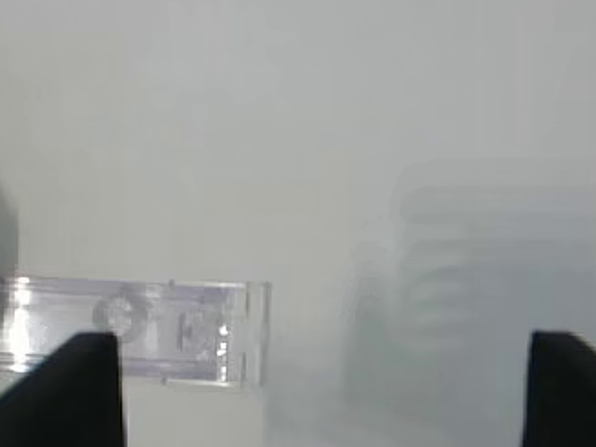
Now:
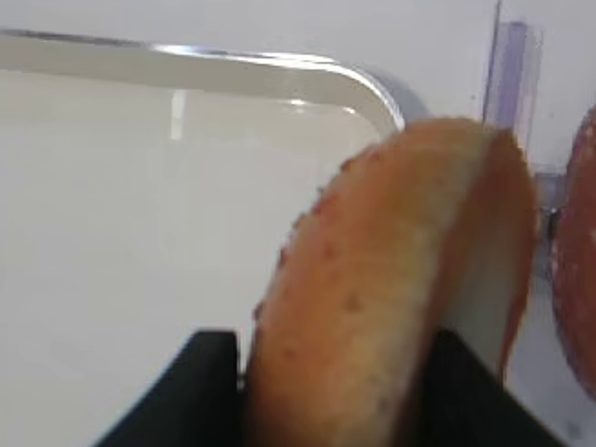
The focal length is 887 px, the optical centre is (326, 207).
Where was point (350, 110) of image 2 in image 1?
out of view
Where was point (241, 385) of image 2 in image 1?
on the gripper
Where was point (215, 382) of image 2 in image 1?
on the gripper
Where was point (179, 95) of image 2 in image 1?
out of view
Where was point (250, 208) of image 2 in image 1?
out of view
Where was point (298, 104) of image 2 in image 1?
out of view
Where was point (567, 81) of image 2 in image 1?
out of view
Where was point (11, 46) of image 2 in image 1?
out of view
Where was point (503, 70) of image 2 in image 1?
out of view
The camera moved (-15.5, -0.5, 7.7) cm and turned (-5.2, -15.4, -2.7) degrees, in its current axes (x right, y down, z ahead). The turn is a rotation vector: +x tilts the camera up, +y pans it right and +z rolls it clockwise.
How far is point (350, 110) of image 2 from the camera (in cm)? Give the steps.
Same point in image 1: out of view, so can't triangulate
Depth by eye ≈ 29.5 cm
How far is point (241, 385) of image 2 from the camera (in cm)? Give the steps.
Same point in image 1: it moves with the camera, so can't triangulate
Depth by eye ≈ 11.1 cm
